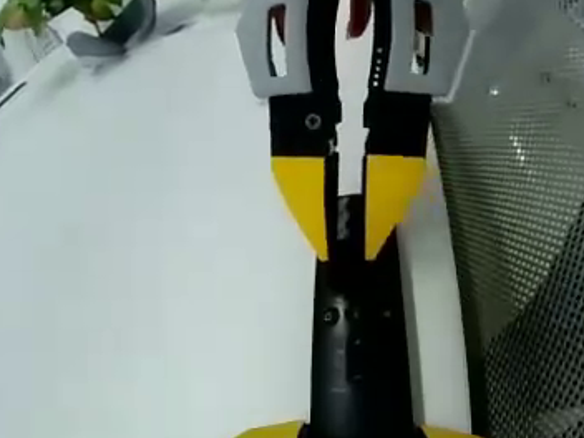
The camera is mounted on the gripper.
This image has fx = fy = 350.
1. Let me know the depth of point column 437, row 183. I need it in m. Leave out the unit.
0.191
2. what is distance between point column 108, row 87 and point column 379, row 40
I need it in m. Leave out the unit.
0.439
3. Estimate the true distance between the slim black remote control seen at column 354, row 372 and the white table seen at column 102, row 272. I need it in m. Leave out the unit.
0.167
